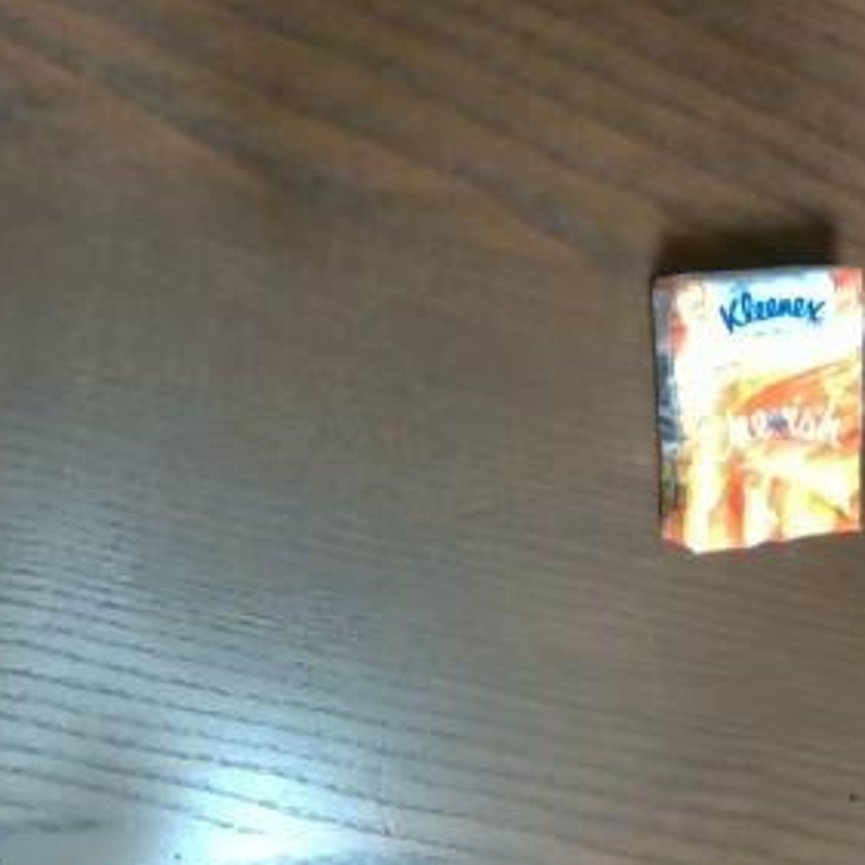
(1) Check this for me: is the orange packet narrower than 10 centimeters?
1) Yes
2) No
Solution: 1)
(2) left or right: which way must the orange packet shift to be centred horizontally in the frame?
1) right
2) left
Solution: 2)
